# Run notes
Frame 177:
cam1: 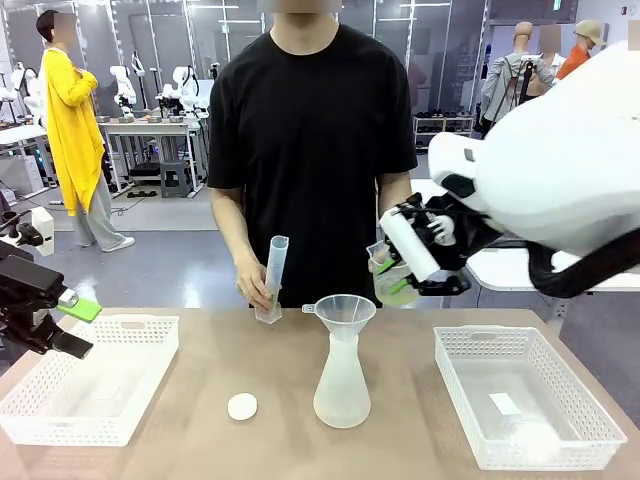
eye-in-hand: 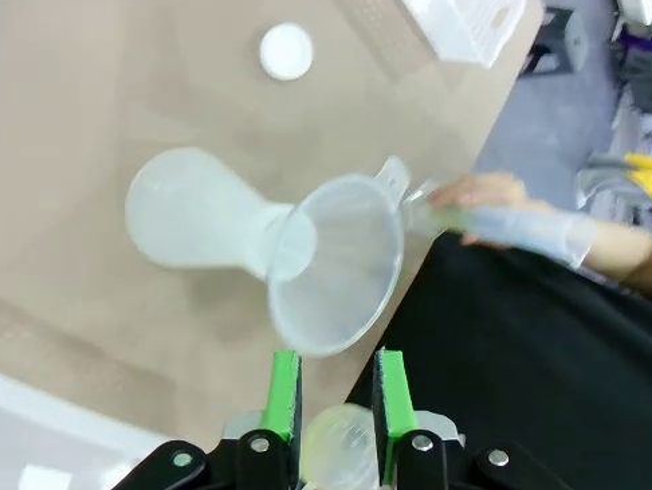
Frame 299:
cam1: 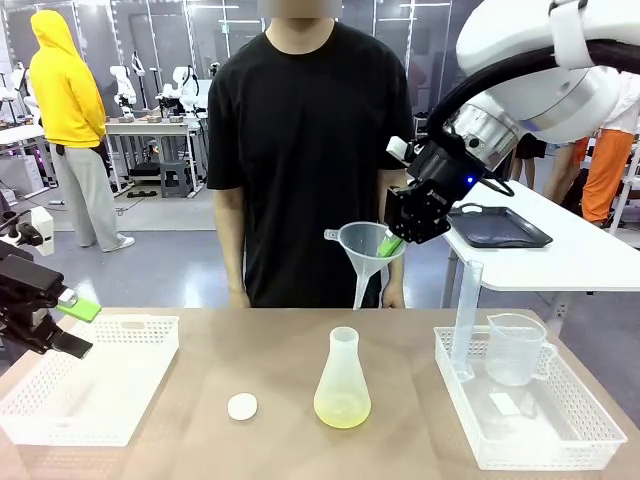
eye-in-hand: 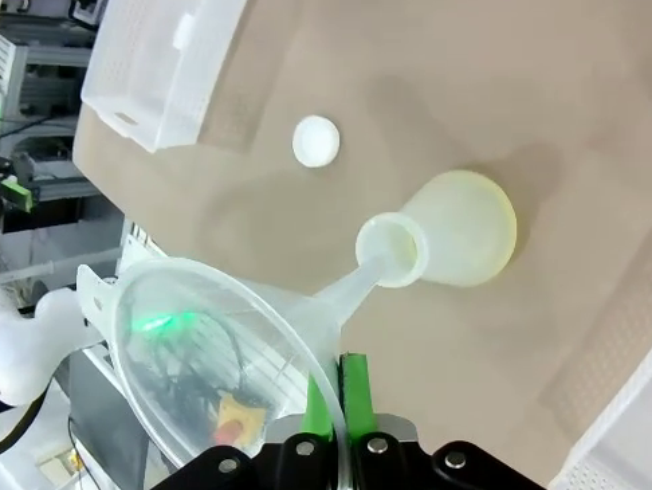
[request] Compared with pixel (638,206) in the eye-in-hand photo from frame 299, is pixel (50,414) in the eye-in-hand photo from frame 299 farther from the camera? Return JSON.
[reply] {"result": true}
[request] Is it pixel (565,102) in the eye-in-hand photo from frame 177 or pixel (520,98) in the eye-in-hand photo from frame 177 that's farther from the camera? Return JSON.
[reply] {"result": "pixel (565,102) in the eye-in-hand photo from frame 177"}
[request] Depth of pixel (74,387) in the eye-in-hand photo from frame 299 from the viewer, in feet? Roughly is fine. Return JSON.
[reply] {"result_ft": 4}
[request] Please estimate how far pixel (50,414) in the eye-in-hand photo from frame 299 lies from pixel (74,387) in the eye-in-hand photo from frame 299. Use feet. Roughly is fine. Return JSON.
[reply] {"result_ft": 5}
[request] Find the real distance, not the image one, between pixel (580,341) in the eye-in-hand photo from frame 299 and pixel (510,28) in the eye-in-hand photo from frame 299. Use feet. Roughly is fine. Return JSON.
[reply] {"result_ft": 1}
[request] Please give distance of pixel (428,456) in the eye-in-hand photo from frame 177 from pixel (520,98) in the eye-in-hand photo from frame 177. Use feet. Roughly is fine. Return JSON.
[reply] {"result_ft": 8}
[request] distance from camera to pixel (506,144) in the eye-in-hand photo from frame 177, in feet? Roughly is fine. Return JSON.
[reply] {"result_ft": 7}
